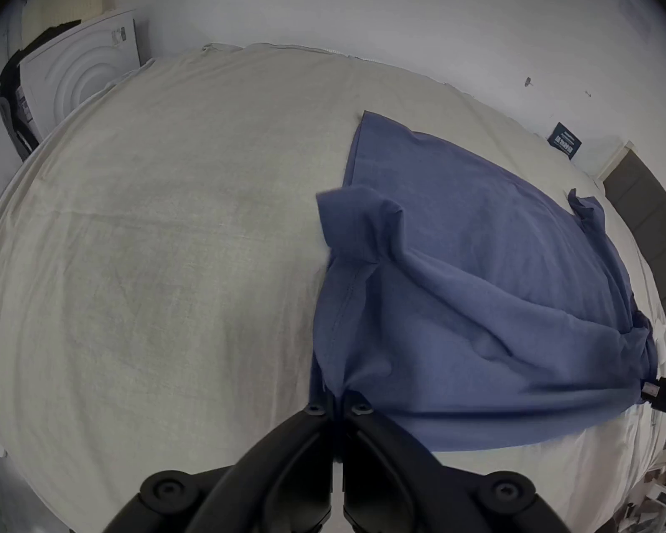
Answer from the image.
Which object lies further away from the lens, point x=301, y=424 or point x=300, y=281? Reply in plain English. Point x=300, y=281 is further.
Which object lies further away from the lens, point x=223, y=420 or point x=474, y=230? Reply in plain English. Point x=474, y=230 is further.
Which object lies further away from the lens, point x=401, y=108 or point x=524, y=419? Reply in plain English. Point x=401, y=108 is further.
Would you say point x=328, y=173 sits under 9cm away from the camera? No
